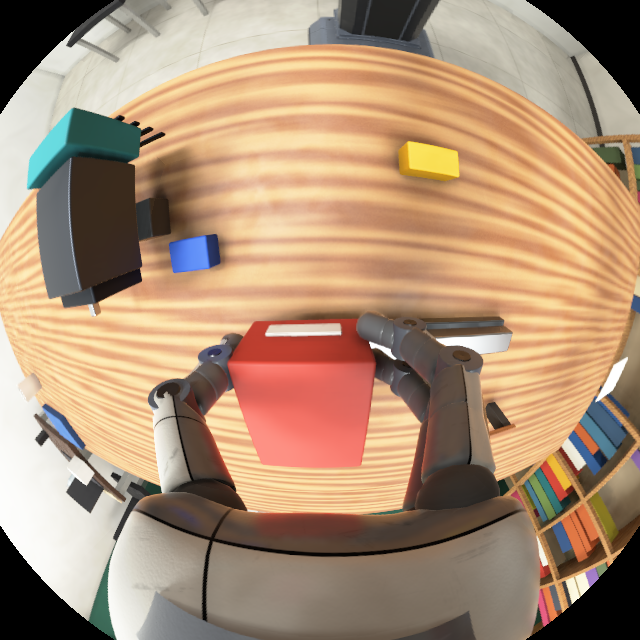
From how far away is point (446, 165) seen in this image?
0.423ft

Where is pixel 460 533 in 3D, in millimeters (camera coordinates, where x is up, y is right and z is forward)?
(-31, 20, 18)

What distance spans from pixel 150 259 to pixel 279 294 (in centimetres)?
14.6

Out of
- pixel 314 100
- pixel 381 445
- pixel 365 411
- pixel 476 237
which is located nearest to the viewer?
pixel 365 411

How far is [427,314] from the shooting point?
0.676 ft

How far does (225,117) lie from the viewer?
135mm

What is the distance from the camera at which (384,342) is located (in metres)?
0.106

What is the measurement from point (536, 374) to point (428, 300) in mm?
265

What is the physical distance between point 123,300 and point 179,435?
0.833ft

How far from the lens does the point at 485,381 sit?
0.790 ft

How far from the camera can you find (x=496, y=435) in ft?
0.667

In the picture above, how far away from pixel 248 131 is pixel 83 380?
0.519 metres

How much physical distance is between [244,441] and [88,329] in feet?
0.992

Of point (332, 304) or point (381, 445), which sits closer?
point (332, 304)

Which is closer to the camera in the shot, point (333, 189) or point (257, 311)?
point (333, 189)

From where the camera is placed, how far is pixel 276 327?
0.425 feet

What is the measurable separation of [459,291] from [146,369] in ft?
1.272

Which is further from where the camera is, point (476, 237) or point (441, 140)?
point (476, 237)

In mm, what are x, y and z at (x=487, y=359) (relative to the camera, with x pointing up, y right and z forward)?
(-49, 206, 227)

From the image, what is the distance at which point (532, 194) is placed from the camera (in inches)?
5.76

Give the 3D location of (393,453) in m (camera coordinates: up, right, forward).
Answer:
(-0.203, 0.112, 0.295)

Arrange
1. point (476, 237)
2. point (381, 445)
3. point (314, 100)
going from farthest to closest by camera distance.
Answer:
point (381, 445) → point (476, 237) → point (314, 100)

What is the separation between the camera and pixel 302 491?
351 mm
